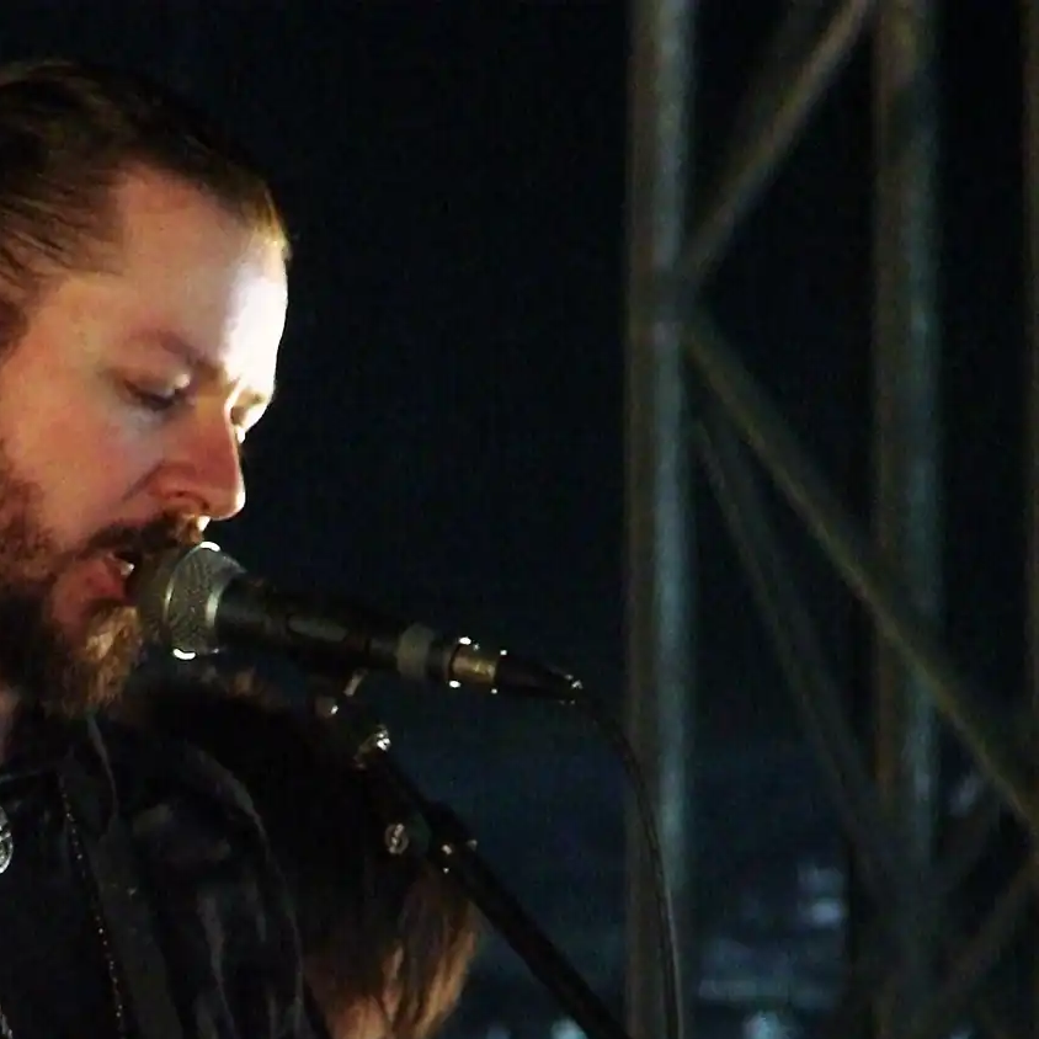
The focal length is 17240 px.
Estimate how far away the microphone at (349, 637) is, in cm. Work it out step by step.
Edges: (141, 628), (579, 681)
Actual span across the line of sight ≈ 18.4 cm
Span in the image = √((579 − 141)² + (681 − 628)²) = 441 px
Distance = focal length × actual span / span in the image = 17240 × 18.4 / 441 = 719.3 cm
